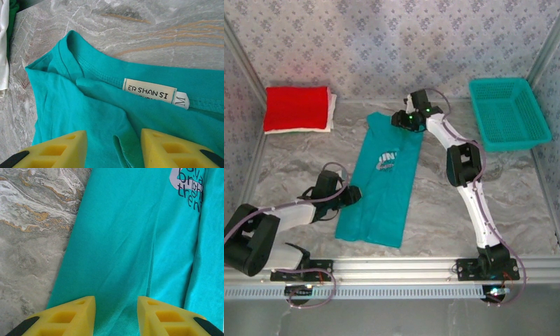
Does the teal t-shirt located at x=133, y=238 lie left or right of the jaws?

Right

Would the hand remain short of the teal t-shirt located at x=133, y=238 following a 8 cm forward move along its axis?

Nope

